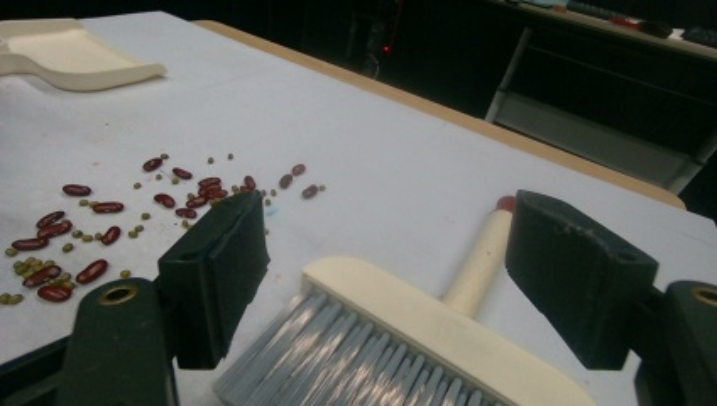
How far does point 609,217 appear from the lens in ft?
1.110

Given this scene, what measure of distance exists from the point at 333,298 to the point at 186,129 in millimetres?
223

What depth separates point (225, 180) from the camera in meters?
0.284

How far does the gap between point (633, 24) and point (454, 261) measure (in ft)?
4.021

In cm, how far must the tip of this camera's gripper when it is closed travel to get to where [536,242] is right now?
4.2

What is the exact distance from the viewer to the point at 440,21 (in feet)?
5.644

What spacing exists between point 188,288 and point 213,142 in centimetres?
28.2

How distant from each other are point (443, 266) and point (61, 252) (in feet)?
0.758

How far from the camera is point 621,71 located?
1347mm

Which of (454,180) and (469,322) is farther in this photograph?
(454,180)

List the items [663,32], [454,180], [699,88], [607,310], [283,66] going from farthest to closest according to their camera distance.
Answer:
[699,88], [663,32], [283,66], [454,180], [607,310]

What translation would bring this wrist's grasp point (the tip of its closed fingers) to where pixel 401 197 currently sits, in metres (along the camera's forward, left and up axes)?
(0.195, -0.028, 0.011)

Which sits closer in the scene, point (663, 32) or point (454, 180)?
point (454, 180)

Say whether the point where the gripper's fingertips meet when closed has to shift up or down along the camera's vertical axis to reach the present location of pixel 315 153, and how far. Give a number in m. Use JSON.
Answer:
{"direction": "up", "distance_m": 0.052}

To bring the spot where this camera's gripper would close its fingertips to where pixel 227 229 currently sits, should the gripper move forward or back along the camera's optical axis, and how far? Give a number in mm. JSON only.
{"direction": "back", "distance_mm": 36}

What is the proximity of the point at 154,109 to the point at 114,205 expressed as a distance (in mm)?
152

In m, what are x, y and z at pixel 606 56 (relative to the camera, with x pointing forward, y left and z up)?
(1.349, -0.919, 0.540)

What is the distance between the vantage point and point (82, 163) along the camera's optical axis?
0.270m

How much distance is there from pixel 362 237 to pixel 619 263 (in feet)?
0.653

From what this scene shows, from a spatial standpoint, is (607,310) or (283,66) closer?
(607,310)

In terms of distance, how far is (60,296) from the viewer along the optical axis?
0.183 m

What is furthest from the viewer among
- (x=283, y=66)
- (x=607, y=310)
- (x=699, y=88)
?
(x=699, y=88)

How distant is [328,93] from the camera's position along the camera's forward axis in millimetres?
453

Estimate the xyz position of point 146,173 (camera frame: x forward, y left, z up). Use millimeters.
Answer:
(274, 158, 22)

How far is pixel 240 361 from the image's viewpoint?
0.175 metres

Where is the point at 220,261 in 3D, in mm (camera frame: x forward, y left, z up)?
(70, 26, -11)

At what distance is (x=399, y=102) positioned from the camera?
513 millimetres
